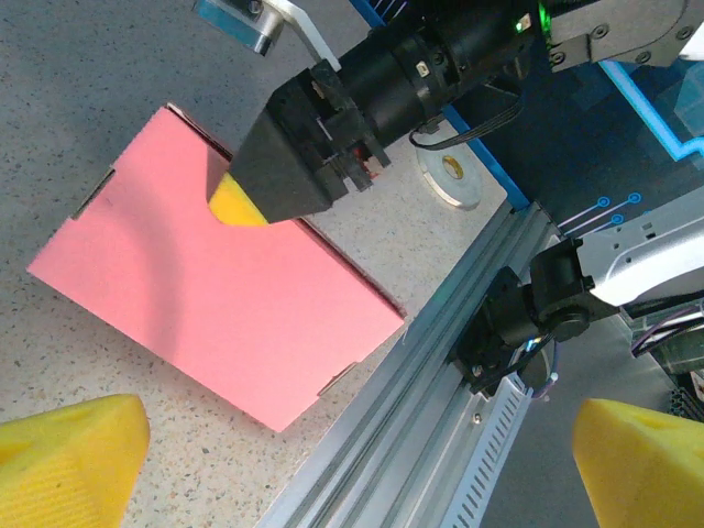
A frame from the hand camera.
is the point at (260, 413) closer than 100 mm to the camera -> No
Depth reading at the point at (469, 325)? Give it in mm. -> 511 mm from the camera.
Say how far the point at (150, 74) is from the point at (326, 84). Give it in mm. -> Estimated: 304 mm.
